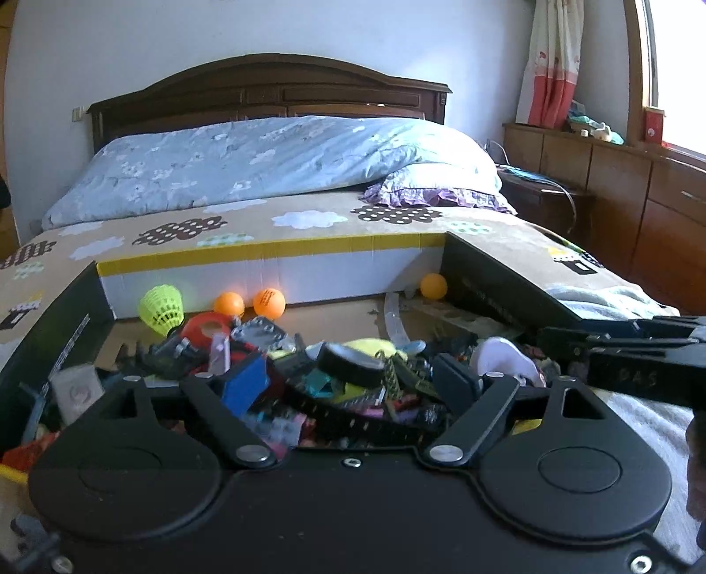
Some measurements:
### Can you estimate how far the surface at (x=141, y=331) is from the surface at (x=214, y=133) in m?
I'd say 1.293 m.

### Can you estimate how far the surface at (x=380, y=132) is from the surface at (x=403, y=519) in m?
I'd say 1.272 m.

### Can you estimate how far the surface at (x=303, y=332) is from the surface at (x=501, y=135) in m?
I'd say 2.141 m.

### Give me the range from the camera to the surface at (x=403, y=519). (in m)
0.041 m or so.

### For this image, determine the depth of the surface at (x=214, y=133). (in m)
Approximately 1.344 m.

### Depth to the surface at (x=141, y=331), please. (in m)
I'd estimate 0.359 m.

